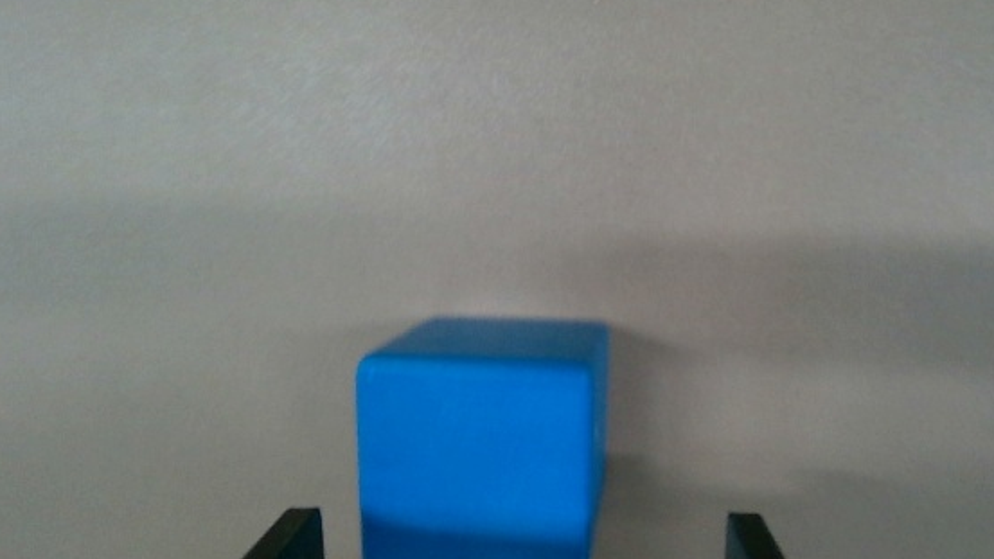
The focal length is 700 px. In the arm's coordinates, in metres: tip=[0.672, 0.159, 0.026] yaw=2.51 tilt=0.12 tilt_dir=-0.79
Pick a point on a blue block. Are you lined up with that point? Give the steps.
Blue block: pixel (479, 448)
Where the gripper would land: (532, 530)
Offset right in the picture ≈ -0.006 m
Offset up in the picture ≈ 0.028 m
Picture right, in the arm's axes = (cos(yaw), sin(yaw)) = (cos(2.51), sin(2.51)) = (-0.807, 0.590)
Picture up, in the arm's axes = (-sin(yaw), cos(yaw)) = (-0.590, -0.807)
Move = offset right × picture right + offset up × picture up = -0.006 × (-0.807, 0.590) + 0.028 × (-0.590, -0.807) = (-0.012, -0.026) m
Target = tip + move = (0.672, 0.159) + (-0.012, -0.026) = (0.660, 0.133) m
Distance to move = √((-0.012)² + (-0.026)²) = 0.029 m
Lined up (within 0.02 m)? 0.029 ≥ 0.02, so no
